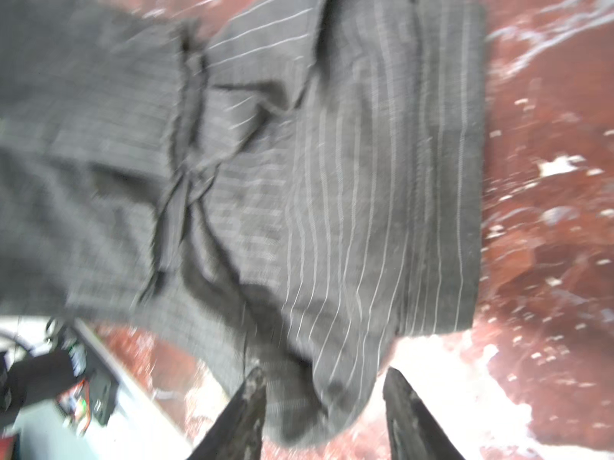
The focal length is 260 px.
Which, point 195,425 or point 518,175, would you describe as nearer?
point 518,175

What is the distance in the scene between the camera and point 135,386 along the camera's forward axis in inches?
13.34

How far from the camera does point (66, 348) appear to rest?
0.398 m

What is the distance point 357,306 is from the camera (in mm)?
158

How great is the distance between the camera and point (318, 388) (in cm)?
17.5

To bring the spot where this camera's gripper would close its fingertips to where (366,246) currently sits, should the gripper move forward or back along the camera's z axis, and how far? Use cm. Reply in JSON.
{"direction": "forward", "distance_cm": 6.0}

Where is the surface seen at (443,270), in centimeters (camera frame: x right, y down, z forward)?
(8.0, 2.2, 14.7)

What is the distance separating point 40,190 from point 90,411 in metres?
0.328

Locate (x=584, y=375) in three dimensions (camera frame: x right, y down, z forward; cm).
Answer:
(13.6, 6.7, 11.8)

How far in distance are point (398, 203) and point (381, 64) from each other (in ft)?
0.255

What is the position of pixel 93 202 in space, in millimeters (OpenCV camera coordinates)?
(-185, -22, 237)

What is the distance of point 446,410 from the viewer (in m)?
0.150

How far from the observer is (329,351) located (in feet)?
0.564

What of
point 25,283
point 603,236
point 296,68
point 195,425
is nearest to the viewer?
point 603,236

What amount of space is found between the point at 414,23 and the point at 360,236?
121 millimetres

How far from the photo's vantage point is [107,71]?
23.1 cm

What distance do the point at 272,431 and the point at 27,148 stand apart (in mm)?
280

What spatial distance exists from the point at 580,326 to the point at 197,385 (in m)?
0.310

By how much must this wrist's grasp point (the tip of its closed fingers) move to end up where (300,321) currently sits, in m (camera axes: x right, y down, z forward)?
(-0.009, 0.010, 0.092)

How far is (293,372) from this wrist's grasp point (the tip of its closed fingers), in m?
0.101

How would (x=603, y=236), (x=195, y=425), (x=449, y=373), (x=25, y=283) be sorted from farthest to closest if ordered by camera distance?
1. (x=195, y=425)
2. (x=25, y=283)
3. (x=449, y=373)
4. (x=603, y=236)

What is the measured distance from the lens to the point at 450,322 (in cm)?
14.5

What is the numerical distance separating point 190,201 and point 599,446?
0.304m

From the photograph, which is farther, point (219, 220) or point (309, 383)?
point (219, 220)

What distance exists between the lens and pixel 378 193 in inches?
5.93

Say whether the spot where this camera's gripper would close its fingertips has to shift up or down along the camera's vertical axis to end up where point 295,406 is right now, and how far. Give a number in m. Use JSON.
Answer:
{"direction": "down", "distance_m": 0.060}

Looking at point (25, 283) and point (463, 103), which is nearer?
point (463, 103)
